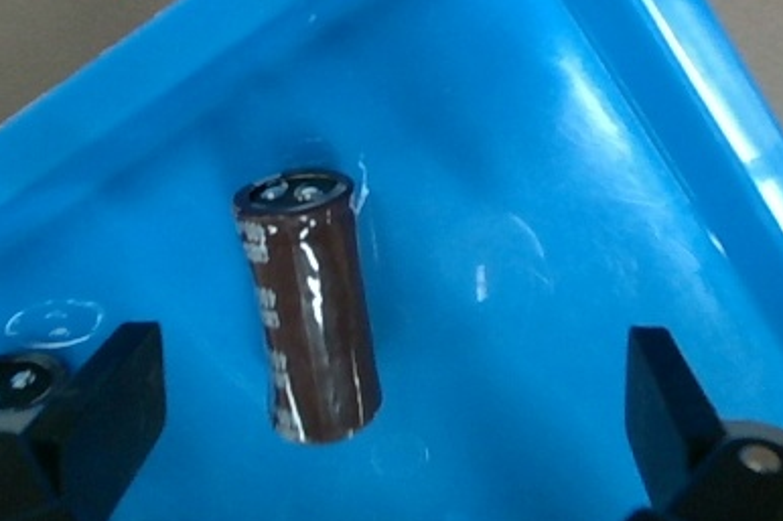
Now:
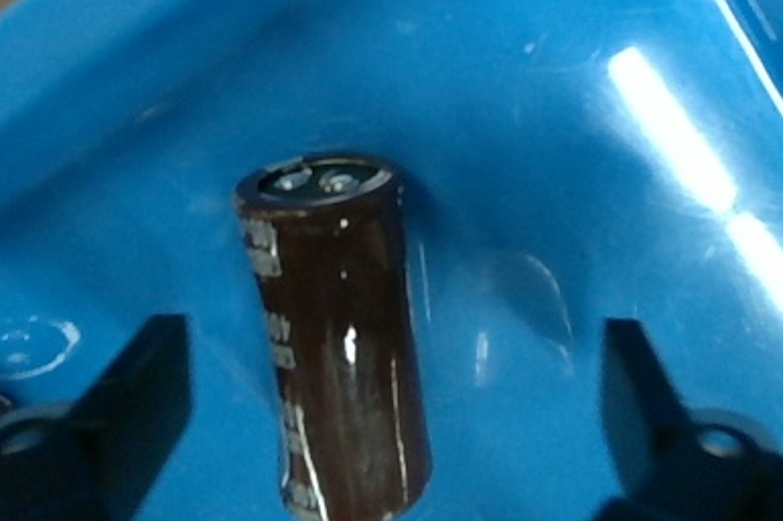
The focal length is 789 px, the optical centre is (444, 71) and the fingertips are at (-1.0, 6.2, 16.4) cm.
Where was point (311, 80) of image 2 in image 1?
[288, 111]
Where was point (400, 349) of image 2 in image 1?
[355, 312]
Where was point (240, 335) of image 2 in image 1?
[236, 305]
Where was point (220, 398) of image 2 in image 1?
[221, 353]
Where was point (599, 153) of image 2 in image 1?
[503, 163]
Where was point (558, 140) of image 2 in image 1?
[472, 154]
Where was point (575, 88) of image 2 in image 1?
[483, 116]
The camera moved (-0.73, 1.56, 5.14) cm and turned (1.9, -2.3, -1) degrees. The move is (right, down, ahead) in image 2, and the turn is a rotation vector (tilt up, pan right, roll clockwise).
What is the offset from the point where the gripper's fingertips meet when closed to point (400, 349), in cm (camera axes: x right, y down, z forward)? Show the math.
Same point in image 1: (355, 312)
Lens distortion: small
Without the rotation = (355, 312) rotated by (-1.9, 2.3, 1) degrees = (382, 339)
Disparity in x = 382 - 400 = -18 px
Pixels from centre = 382 - 444 = -62 px
Depth = (focal length * move right - pixels from centre * move ahead) / disparity = (789 * (-0.73) - (-62) * 5.14) / (-18) = (-575.97 - (-318.68)) / (-18) = -257.29 / (-18) = 14.3 cm
Right of the camera = (x - centre x) * depth / focal length = (400 - 444) * 14.3 / 789 = -0.8 cm
Down from the camera = (y - centre y) * depth / focal length = (349 - 71) * 14.3 / 789 = 5.0 cm
Offset = (right, down, depth) - fingertips = (-0.8, 5.0, 14.3) - (-1.0, 6.2, 16.4) = (0.2, -1.2, -2.1) cm
Would closing now pinch that exact spot? maybe
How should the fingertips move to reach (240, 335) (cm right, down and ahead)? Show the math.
Same point in image 1: (236, 305)
Lens distortion: small
Without the rotation = (236, 305) rotated by (-1.9, 2.3, 1) degrees = (263, 328)
Disparity in x = 263 - 240 = 23 px
Pixels from centre = 263 - 444 = -181 px
Depth = (focal length * move right - pixels from centre * move ahead) / disparity = (789 * (-0.73) - (-181) * 5.14) / 23 = (-575.97 - (-930.34)) / 23 = 354.37 / 23 = 15.4 cm
Right of the camera = (x - centre x) * depth / focal length = (240 - 444) * 15.4 / 789 = -4.0 cm
Down from the camera = (y - centre y) * depth / focal length = (335 - 71) * 15.4 / 789 = 5.2 cm
Offset = (right, down, depth) - fingertips = (-4.0, 5.2, 15.4) - (-1.0, 6.2, 16.4) = (-3.0, -1.0, -1.0) cm
Would closing now pinch that exact spot? maybe
